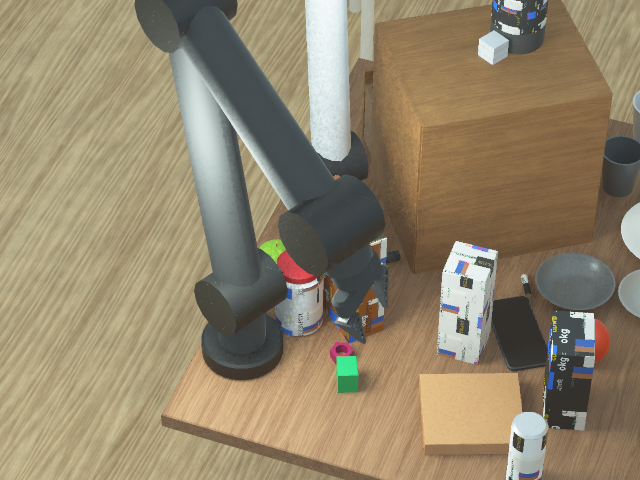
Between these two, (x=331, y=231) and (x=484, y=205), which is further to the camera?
(x=484, y=205)

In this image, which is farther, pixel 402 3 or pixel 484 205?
pixel 402 3

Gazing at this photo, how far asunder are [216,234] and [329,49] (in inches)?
13.82

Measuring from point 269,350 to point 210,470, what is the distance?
0.877m

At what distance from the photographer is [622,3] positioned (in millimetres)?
5161

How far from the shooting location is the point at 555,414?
126.25 inches

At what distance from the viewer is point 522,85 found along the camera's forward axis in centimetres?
330.5

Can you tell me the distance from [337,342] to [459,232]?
0.916ft

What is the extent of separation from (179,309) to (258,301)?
4.045ft

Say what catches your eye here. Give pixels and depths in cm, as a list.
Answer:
- jar [299, 299]: 329.5 cm
- box [569, 369]: 313.2 cm

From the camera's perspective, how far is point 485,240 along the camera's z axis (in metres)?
3.449

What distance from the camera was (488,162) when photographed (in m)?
3.323

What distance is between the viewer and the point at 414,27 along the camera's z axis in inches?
134.04

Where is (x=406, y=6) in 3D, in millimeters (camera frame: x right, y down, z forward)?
(212, -572, 5146)

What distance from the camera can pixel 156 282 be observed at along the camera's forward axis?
447.5 centimetres

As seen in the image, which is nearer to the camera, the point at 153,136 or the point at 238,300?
the point at 238,300

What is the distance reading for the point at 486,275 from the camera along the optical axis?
10.494ft

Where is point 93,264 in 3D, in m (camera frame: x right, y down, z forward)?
(-0.486, 0.053, 4.512)
